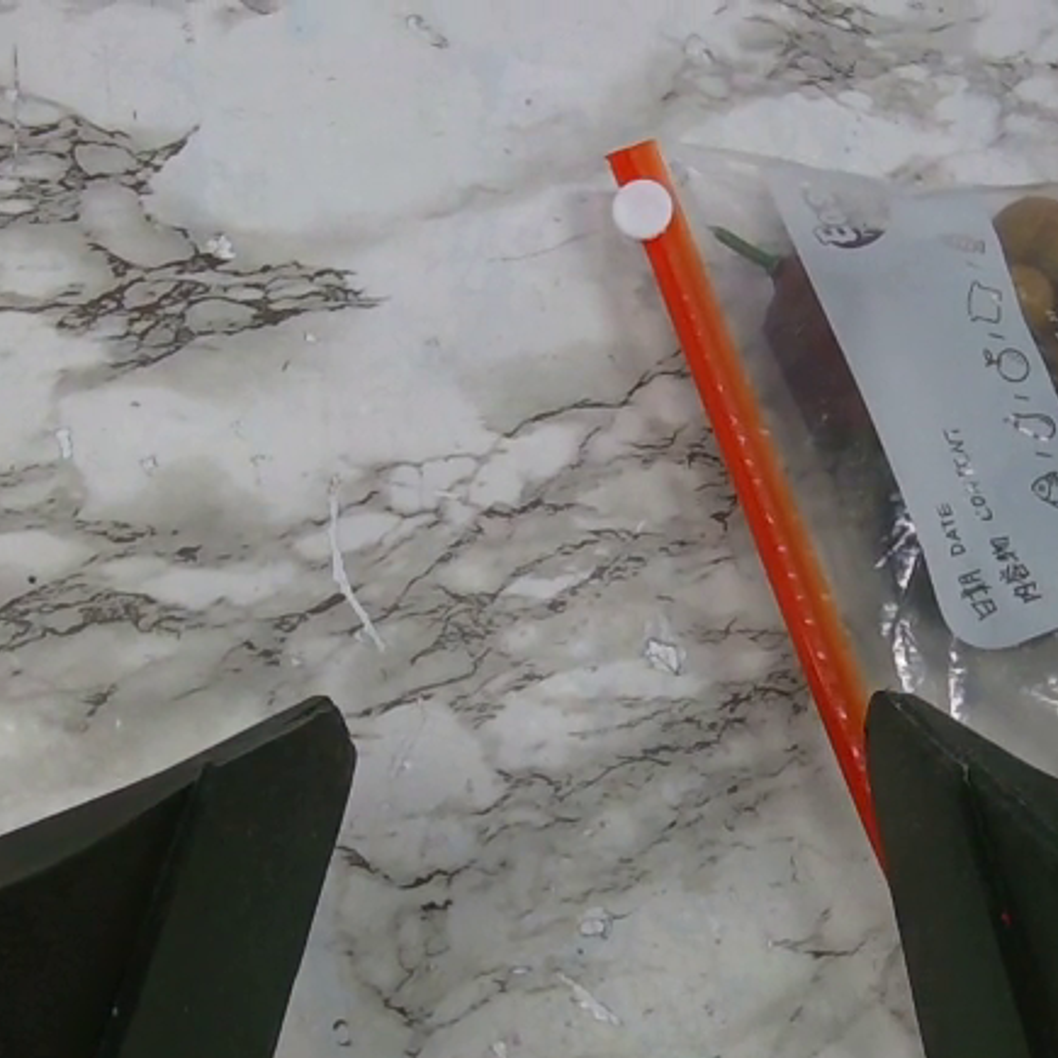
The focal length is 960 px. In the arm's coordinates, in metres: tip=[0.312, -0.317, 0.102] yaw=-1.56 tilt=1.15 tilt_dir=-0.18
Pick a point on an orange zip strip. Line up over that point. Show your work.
Orange zip strip: pixel (757, 480)
Where the gripper would land: (477, 754)
Gap right in the image ≈ 0.060 m
Gap up in the image ≈ 0.065 m
Image right, in the arm's axes = (cos(yaw), sin(yaw)) = (cos(-1.56), sin(-1.56)) = (0.011, -1.000)
Image up, in the arm's axes = (-sin(yaw), cos(yaw)) = (1.000, 0.011)
Move = gap right × image right + gap up × image up = 0.060 × (0.011, -1.000) + 0.065 × (1.000, 0.011) = (0.066, -0.059) m
Target = tip + move = (0.312, -0.317) + (0.066, -0.059) = (0.378, -0.376) m
Distance to move = √(0.066² + (-0.059)²) = 0.089 m
Lined up to begin with (within 0.02 m)? 0.089 ≥ 0.02, so no
